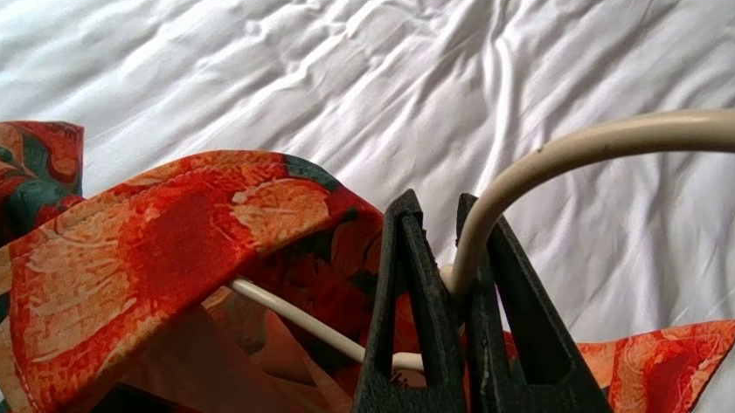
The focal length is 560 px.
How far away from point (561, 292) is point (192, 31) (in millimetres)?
467

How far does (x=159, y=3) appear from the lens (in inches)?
25.21

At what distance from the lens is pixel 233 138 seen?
573mm

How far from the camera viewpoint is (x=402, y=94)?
0.582 metres

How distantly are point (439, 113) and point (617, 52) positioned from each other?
20.8cm

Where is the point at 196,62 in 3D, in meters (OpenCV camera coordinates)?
(-0.180, -0.151, 0.610)

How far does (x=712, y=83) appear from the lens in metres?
0.572

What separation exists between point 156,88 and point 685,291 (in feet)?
1.814

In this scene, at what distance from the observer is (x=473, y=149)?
555 millimetres

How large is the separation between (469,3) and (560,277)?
321 millimetres

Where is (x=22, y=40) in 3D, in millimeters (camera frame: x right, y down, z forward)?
(-366, -176, 626)

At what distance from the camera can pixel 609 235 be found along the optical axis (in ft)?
1.675

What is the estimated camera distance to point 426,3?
24.61 inches

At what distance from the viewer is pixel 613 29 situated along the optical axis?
1.978ft

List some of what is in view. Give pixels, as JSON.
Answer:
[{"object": "shirt", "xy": [149, 239]}, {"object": "hanger", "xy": [673, 131]}]

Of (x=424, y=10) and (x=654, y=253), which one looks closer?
(x=654, y=253)
